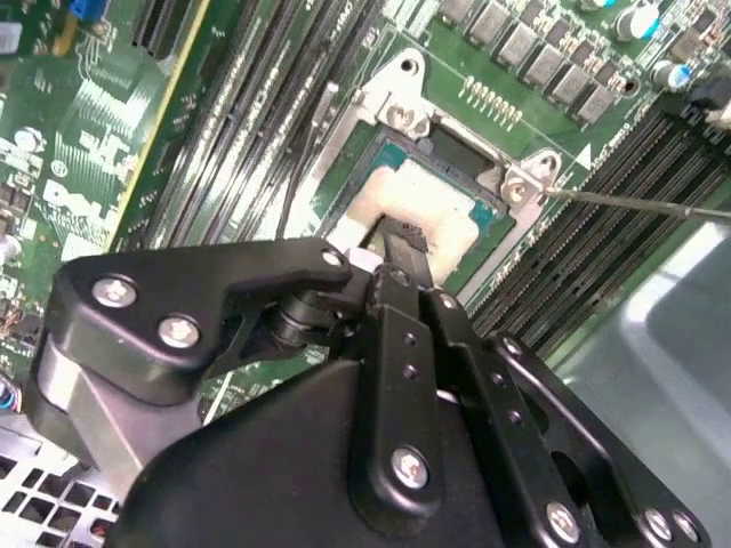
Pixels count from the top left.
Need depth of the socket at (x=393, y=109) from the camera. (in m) Approximately 0.141 m.
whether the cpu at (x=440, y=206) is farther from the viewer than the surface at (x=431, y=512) yes
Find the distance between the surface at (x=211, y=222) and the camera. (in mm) Approximately 160 mm.
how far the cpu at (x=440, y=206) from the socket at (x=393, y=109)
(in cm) Estimated: 3.5 cm.
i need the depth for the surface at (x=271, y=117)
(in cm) Estimated at 14.4 cm.
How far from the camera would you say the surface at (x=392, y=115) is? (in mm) Roughly 141 mm.
